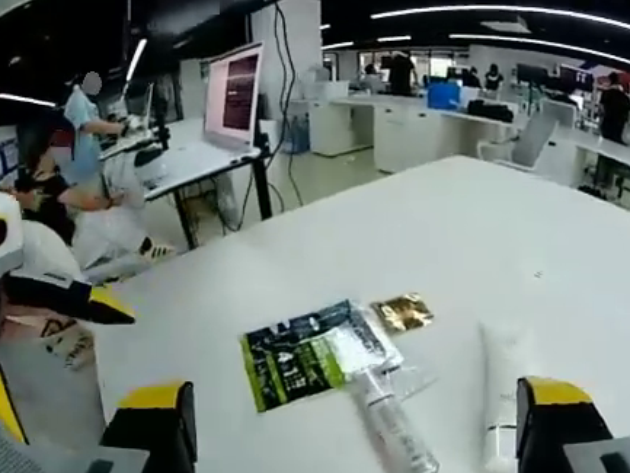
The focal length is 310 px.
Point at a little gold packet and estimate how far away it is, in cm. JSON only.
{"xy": [400, 313], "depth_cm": 38.3}
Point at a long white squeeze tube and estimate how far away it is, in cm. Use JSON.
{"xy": [499, 393], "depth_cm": 24.6}
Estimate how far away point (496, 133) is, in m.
2.391
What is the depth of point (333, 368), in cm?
30.9
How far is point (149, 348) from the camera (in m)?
0.323
